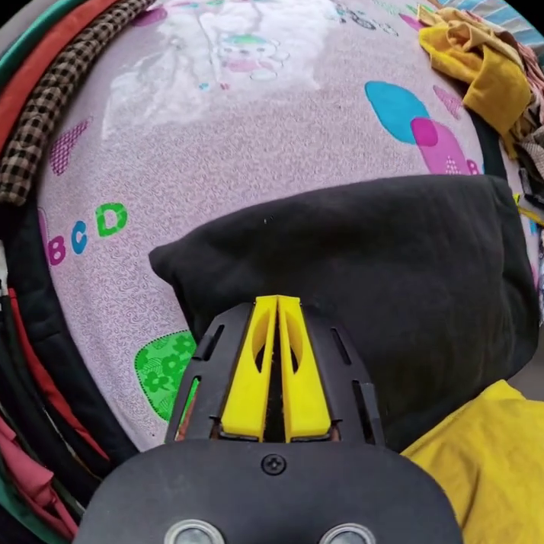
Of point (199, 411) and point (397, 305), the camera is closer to point (199, 411).
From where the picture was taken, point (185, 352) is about 21 centimetres away.
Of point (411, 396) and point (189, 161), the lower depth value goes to point (411, 396).
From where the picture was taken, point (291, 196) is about 18 centimetres away.
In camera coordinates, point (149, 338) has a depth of 20 centimetres.
